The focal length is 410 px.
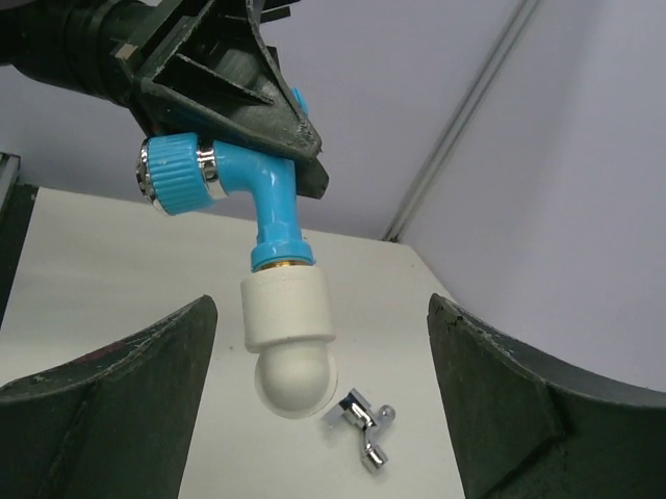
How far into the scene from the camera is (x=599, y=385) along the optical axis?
0.076 meters

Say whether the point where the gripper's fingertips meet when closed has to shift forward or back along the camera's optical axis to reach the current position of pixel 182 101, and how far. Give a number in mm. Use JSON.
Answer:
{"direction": "forward", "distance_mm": 27}

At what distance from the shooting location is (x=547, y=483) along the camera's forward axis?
0.235 ft

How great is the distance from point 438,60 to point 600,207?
389mm

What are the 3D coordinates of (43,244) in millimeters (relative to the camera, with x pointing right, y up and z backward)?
(-346, 10, -481)

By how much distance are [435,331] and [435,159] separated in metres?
0.799

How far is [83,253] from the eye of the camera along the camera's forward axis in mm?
497

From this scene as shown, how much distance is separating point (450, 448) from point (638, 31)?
2.114 feet

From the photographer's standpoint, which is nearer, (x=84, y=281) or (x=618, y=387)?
(x=618, y=387)

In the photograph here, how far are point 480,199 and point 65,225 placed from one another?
0.696 m

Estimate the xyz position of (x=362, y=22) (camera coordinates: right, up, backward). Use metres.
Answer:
(0.049, 0.380, -0.666)

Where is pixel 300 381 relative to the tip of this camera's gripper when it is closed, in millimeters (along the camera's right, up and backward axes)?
(-8, -27, -1)

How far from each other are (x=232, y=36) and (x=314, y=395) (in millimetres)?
177

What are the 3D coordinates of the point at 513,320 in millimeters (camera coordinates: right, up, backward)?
(318, -119, -713)

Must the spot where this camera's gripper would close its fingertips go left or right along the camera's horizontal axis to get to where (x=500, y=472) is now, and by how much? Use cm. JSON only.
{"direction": "right", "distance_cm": 4.1}

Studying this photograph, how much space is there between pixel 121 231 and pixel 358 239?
0.452m

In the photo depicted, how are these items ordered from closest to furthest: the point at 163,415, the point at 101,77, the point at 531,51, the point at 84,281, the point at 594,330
the point at 163,415 → the point at 101,77 → the point at 84,281 → the point at 594,330 → the point at 531,51

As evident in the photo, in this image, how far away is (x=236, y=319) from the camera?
0.517 meters

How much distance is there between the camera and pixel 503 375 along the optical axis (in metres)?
0.088

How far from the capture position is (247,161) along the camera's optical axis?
0.604 ft

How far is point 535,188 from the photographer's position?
702 mm

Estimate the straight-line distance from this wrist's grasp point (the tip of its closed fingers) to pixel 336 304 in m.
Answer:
0.490

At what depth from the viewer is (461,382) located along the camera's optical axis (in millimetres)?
115

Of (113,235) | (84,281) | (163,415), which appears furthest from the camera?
(113,235)

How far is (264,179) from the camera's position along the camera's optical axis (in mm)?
183

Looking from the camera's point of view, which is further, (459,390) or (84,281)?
(84,281)

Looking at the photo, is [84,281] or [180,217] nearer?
[84,281]
